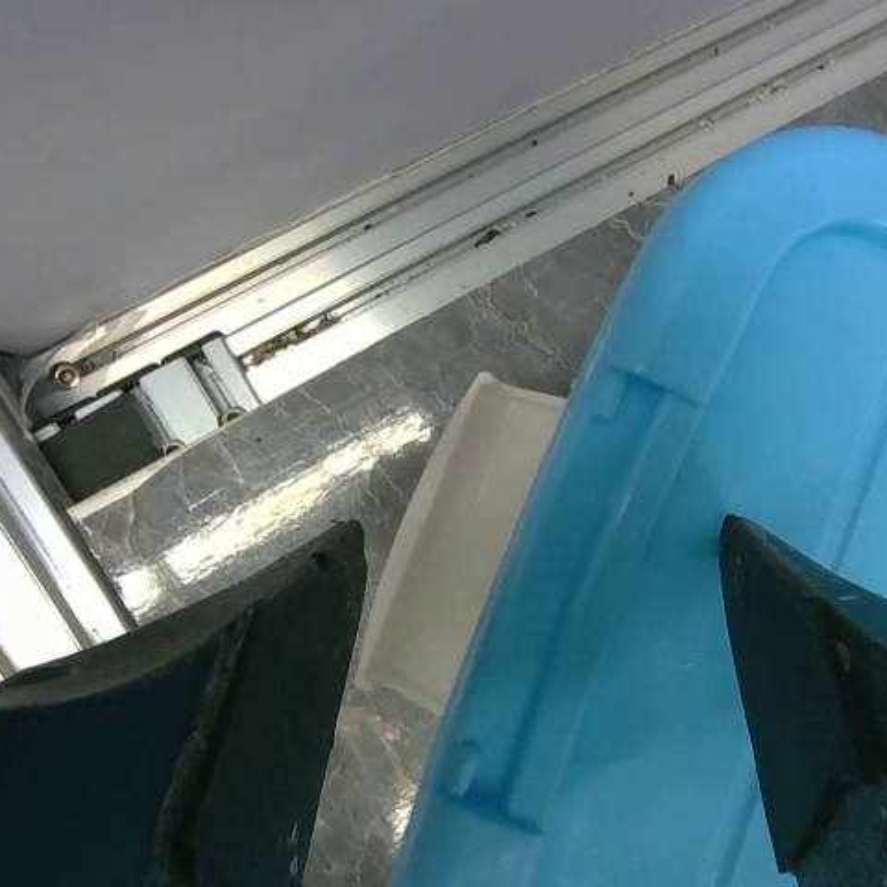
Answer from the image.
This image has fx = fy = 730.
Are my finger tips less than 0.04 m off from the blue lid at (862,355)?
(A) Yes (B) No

(B) No

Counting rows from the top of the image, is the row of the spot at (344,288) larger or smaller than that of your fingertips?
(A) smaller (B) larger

(A) smaller

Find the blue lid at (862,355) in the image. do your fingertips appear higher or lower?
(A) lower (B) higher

(A) lower

